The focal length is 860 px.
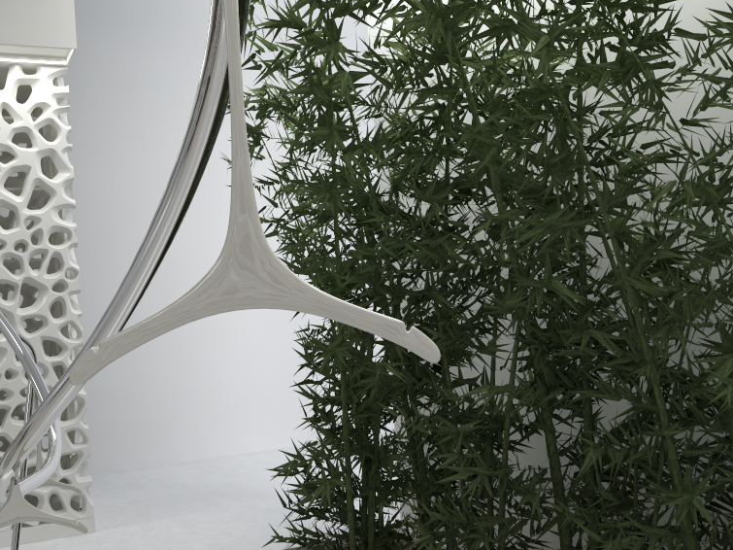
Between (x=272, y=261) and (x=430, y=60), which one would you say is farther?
(x=430, y=60)

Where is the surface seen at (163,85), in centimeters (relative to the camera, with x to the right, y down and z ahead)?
(-197, -184, 832)

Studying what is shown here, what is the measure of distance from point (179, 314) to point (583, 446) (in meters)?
2.50

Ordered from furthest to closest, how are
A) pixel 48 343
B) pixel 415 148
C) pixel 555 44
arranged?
pixel 48 343, pixel 555 44, pixel 415 148

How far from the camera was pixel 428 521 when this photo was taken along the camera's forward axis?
3.24 m

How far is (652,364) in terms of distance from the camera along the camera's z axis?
8.62 feet

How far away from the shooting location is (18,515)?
244 cm

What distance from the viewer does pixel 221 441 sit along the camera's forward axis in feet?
27.4

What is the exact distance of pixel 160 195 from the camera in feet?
27.0

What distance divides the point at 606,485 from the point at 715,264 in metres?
1.63

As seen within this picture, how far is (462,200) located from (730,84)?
5.72 feet

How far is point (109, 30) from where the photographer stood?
811 cm

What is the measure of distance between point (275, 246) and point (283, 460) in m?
2.17

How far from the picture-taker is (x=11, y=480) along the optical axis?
2.44 meters

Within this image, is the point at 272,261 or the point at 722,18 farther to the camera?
the point at 722,18

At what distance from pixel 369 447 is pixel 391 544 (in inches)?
17.8

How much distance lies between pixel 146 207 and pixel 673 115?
5.86 meters

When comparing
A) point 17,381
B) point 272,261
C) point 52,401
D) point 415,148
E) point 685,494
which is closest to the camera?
point 272,261

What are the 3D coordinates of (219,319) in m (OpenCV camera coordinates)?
(-1.45, 0.44, 8.43)

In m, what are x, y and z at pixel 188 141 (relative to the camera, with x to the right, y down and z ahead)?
(-0.33, -0.25, 1.61)

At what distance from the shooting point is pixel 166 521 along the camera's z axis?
581 cm

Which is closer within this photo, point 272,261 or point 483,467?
point 272,261

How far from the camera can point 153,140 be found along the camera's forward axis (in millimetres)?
8236
